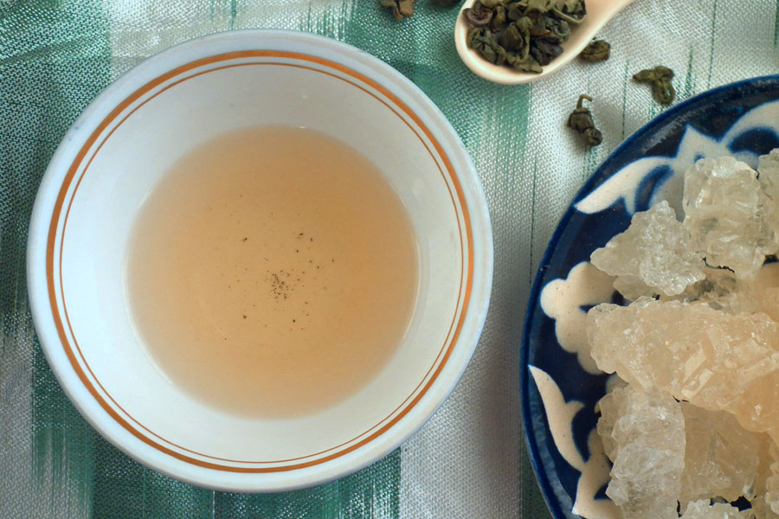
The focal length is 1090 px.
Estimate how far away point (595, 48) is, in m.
0.293
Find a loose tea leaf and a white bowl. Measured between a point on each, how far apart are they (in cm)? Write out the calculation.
Loose tea leaf: pixel (584, 123), depth ≈ 28.8 cm
White bowl: pixel (138, 162), depth ≈ 27.0 cm
Offset in the image plane ≈ 11.4 cm
Depth offset = 28.8 − 27.0 = 1.8 cm
Total distance = √(offset in the image plane² + depth offset²) = √(11.4² + 1.8²) = 11.5 cm
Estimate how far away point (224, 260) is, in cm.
28.3
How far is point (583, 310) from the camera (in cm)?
27.5
